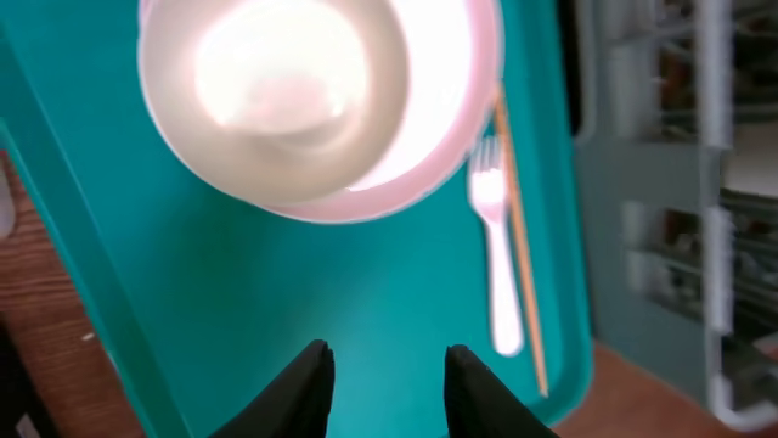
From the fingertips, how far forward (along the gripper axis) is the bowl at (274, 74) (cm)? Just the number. 16.0
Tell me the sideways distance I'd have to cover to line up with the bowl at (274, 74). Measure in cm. left: 6.4
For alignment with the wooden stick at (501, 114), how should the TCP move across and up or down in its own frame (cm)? right: 7.1 / up: 2.2
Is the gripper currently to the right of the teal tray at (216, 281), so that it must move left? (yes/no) Yes.
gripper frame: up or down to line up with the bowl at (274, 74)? up
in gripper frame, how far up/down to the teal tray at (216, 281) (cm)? down: 6.9
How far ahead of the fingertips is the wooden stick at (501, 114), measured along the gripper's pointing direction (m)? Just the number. 0.182
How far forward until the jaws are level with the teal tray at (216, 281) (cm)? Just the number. 13.0
